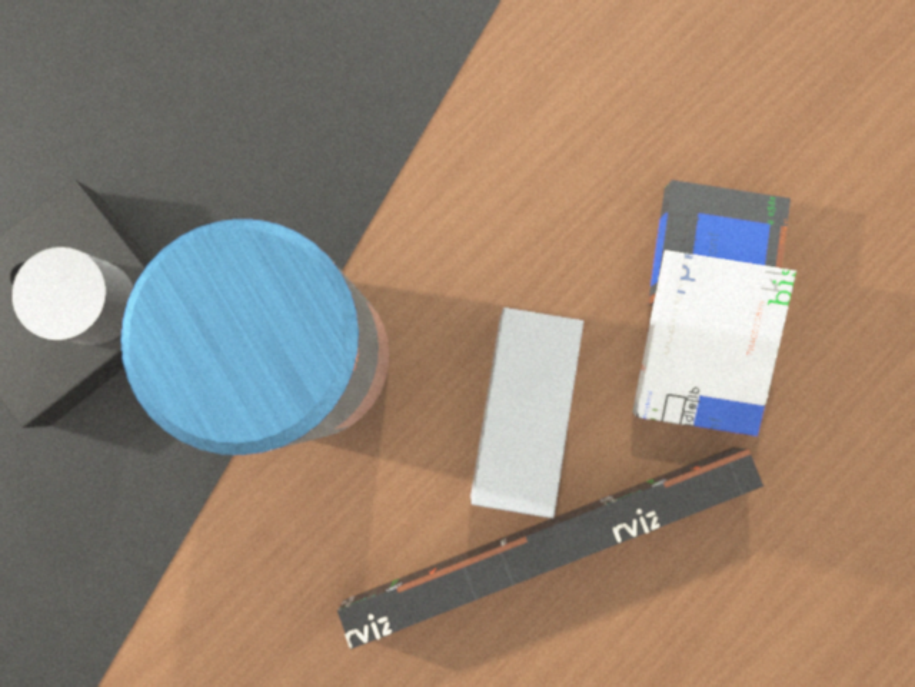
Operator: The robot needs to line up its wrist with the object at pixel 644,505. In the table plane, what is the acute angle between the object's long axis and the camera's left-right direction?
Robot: 21°.
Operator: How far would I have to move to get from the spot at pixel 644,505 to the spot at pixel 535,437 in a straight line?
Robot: 6 centimeters.
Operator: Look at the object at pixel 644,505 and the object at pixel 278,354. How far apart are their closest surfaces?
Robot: 7 centimeters.
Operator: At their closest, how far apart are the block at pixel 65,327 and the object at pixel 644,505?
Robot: 14 centimeters.
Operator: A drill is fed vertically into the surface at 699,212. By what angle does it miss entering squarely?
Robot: 0°.
